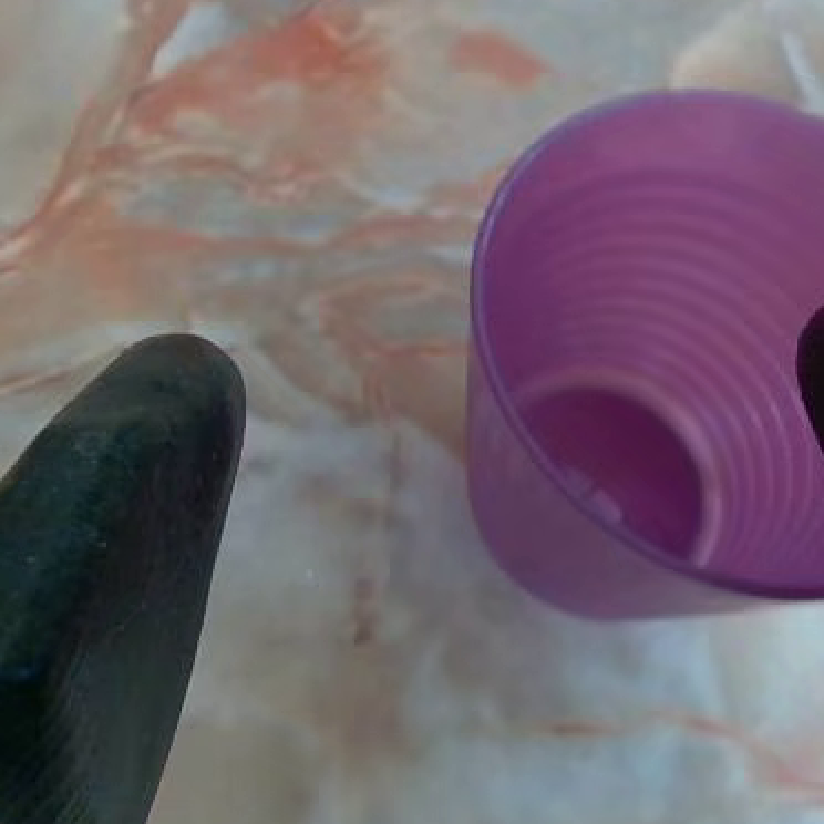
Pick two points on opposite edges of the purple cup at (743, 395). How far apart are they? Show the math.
Physical span: about 7.4 cm
Opposite edges: (743, 96), (743, 605)
Span in pixels = 605 - 96 = 509 px
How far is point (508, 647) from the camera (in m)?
0.179
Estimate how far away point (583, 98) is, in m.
0.250
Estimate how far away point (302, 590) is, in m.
0.180
